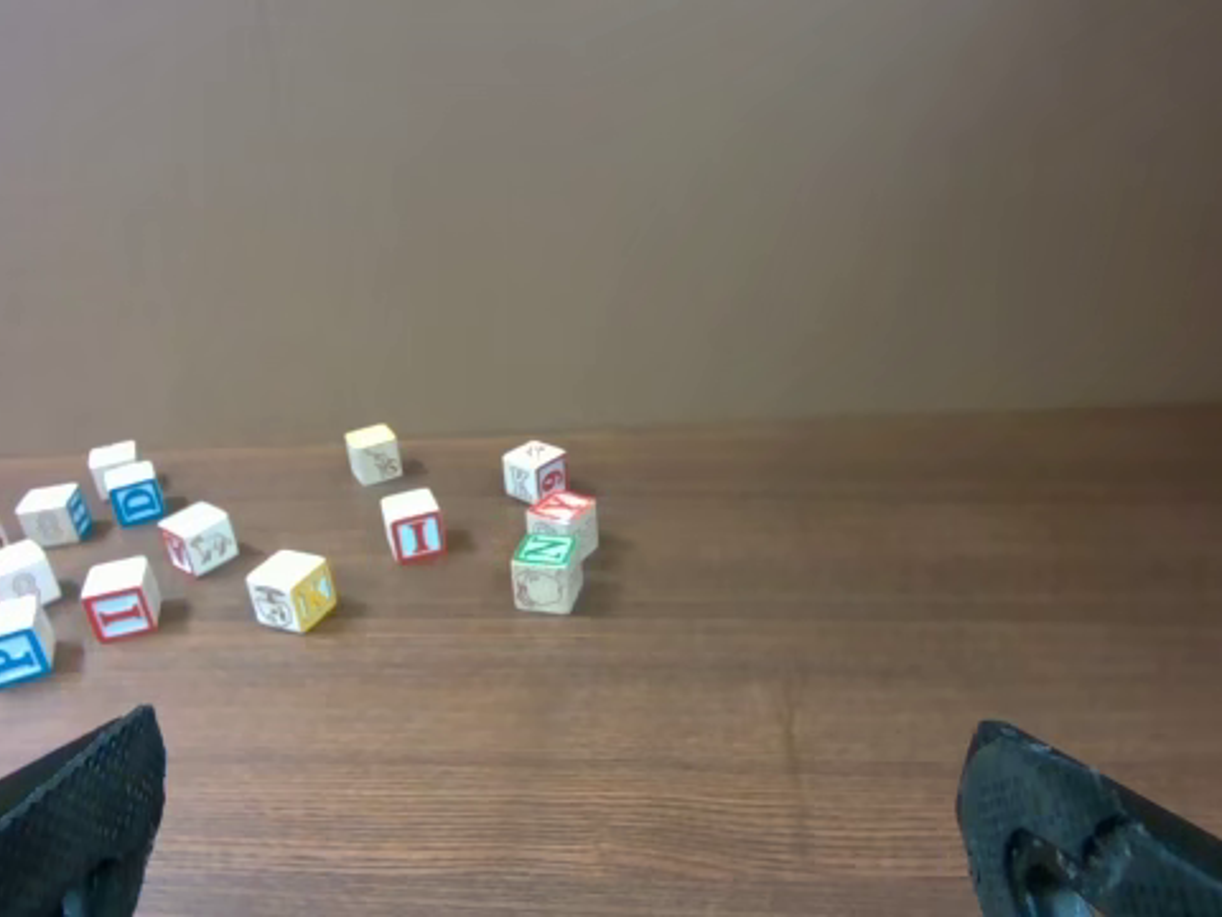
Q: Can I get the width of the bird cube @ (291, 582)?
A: Around 0.042 metres across.
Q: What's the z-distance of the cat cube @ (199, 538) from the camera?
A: 0.477 metres.
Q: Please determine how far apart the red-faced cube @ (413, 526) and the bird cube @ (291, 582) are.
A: That's roughly 0.081 metres.
